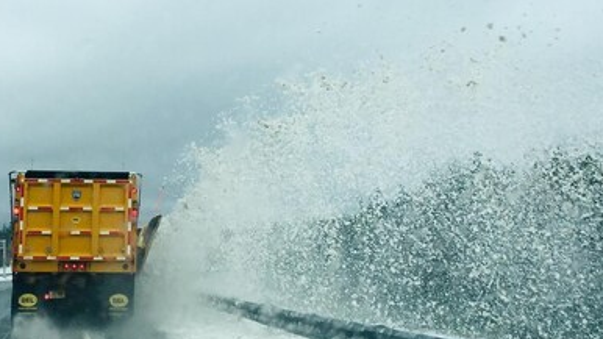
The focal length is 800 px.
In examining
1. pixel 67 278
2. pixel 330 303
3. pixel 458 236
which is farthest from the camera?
pixel 458 236

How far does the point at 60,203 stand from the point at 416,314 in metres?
25.4

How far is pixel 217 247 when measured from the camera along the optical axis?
2632cm

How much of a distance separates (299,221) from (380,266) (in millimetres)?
11492

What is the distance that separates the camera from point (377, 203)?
38.9 metres

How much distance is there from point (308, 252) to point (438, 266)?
11167 mm

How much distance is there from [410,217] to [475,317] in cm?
589

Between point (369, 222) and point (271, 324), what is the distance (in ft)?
86.2

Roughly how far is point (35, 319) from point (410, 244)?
24.4 metres

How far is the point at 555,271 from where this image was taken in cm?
3422

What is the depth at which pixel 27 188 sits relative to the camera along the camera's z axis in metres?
16.7

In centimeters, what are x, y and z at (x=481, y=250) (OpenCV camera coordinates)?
(796, 360, 3662)

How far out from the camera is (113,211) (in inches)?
673

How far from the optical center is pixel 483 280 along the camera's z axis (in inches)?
1452

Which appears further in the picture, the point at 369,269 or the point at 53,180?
the point at 369,269

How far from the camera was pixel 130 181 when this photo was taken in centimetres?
1717

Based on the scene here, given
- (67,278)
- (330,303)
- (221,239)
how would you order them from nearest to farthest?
1. (67,278)
2. (221,239)
3. (330,303)

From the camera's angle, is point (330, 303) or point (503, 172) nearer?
point (330, 303)

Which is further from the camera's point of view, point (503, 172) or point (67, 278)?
point (503, 172)

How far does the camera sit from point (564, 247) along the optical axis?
35072 mm

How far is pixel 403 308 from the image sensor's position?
39.6 m

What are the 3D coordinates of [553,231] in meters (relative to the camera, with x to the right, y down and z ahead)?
(10.89, 2.70, 36.08)

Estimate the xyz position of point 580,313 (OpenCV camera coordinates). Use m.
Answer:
(11.33, 5.87, 34.16)
